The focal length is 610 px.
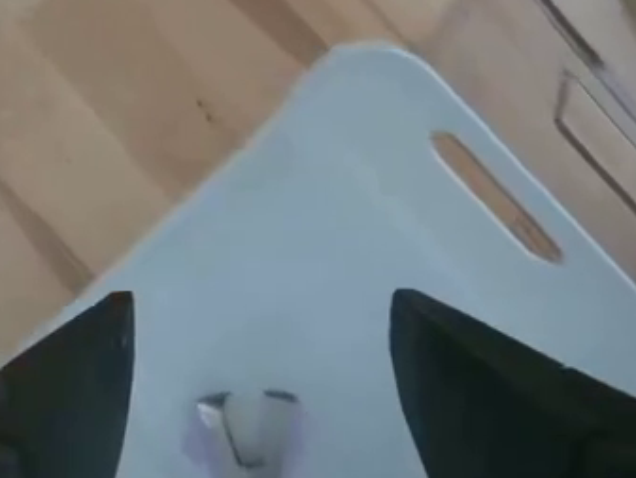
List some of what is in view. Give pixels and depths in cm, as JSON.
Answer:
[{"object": "small metal stapler remover", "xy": [248, 427], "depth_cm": 23.6}, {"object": "white tray", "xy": [404, 227], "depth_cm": 24.4}]

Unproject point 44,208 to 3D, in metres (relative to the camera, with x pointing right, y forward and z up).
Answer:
(-0.110, 0.233, 0.012)

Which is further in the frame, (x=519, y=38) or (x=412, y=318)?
(x=519, y=38)

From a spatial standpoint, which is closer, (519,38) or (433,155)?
(433,155)

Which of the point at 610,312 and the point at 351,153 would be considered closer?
the point at 610,312

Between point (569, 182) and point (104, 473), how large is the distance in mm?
245

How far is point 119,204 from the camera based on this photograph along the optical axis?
239mm

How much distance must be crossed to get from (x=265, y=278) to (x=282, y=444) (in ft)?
0.207

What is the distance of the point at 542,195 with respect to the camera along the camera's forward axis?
0.193 m

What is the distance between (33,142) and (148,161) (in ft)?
0.157

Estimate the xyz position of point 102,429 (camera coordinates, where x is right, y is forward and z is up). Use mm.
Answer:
(-29, 80, -26)

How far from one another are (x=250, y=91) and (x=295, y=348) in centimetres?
10.6

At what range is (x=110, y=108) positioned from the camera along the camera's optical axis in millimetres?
240

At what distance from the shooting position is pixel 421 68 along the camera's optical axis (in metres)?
0.182

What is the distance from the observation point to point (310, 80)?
0.187 m

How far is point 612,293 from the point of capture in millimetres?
198

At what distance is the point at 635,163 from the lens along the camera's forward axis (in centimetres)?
28.6

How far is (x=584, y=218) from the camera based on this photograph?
0.917 ft
